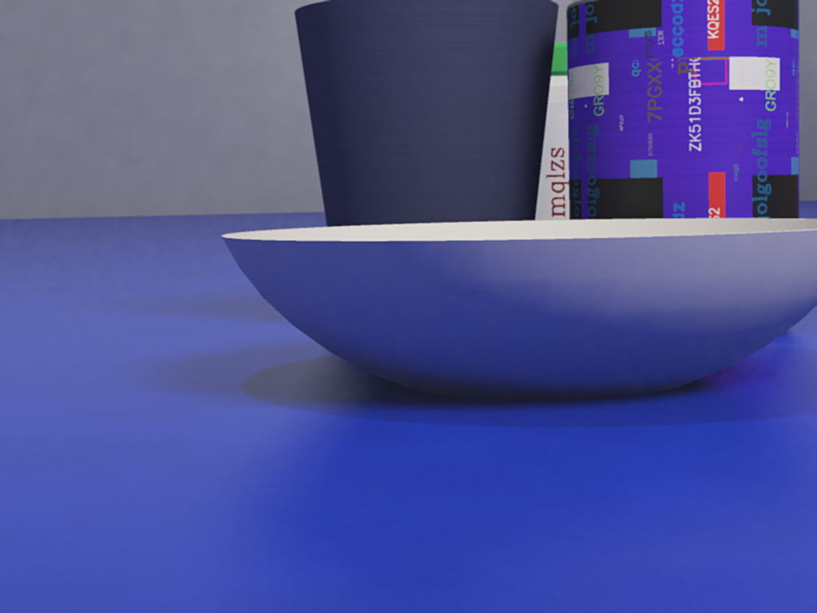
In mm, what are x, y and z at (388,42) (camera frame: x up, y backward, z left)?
(85, -471, 7)

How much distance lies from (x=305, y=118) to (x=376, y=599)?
130.39 inches

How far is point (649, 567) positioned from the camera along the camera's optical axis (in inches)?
7.27

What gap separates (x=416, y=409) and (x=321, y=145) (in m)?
0.20

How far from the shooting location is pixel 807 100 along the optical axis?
3.51 m

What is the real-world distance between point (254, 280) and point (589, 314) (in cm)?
8.6

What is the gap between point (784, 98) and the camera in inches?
17.88

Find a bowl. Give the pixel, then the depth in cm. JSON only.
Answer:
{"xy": [539, 299], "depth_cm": 29.5}

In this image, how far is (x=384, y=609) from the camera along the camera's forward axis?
0.17m

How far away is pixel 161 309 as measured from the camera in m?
0.62

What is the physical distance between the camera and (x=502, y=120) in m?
0.48

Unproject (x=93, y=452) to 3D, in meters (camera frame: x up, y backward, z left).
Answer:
(-0.027, -0.276, 0.059)

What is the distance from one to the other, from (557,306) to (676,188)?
16.2 centimetres

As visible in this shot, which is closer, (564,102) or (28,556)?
(28,556)

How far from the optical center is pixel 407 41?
0.47 metres

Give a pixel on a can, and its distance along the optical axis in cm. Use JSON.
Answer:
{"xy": [683, 108], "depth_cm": 44.3}

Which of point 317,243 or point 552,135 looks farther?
point 552,135

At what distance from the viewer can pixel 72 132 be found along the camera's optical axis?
134.29 inches

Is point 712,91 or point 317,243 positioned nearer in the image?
point 317,243
